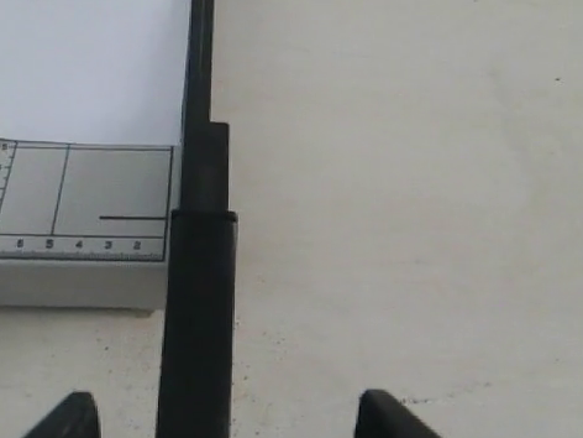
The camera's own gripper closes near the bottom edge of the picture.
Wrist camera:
Q: what sideways move puts the gripper in line with the paper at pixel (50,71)?
A: Left 7.3cm.
Q: Using the camera on the wrist, should the hand be nudged up or down to point right at the paper?
A: Up.
Q: Approach-axis distance from fingertips to the paper, please.
A: About 16.7cm.
